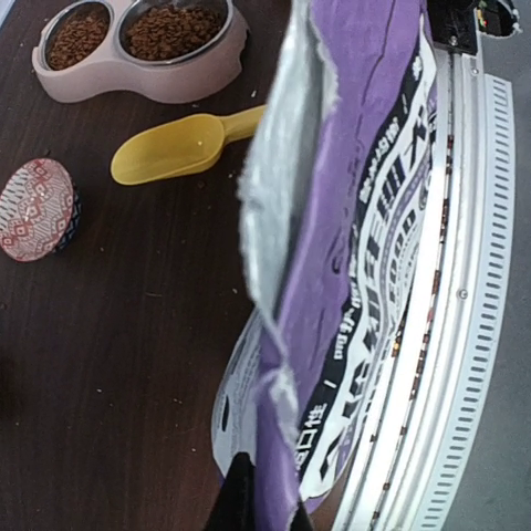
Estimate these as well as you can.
In gripper coordinates, how is the yellow scoop near 185,146 offset from the fingertips, in millimeters?
75 left, 60 up, 311 forward

How much should the hand move in the plane at right angles to the fingers to point right at the kibble near 168,32, in millimeters?
101 left, 190 up

What is the depth gap between the gripper fingertips and the kibble near 168,32, along the approach direction only, in millimeters? Digits only.
357

